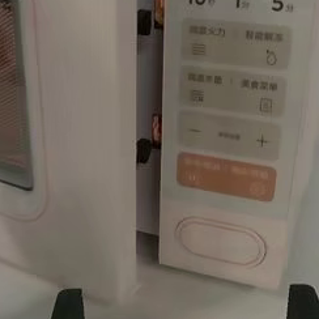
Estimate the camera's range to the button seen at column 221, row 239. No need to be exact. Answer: 324 mm from the camera.
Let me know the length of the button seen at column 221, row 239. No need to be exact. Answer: Around 58 mm long.
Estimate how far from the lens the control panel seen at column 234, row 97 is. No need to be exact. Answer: Its depth is about 285 mm.
